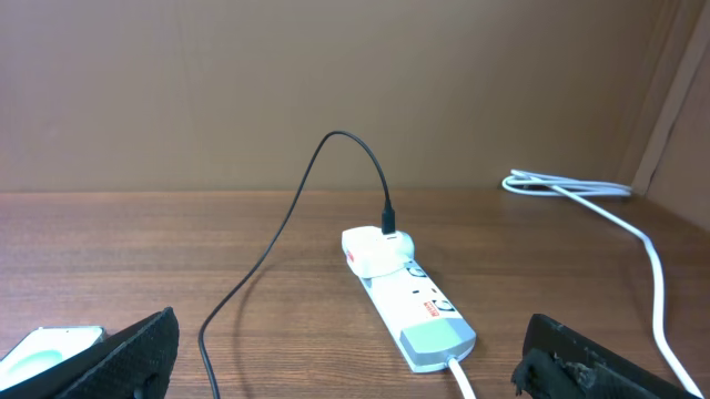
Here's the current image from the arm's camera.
[request] How should I move, left or right, to get my gripper in line with the phone near <50, 344>?
[reply] left
[request] How far in front of the end effector tip, along its axis, is the phone near <50, 344>?
[reply] 0.158 meters
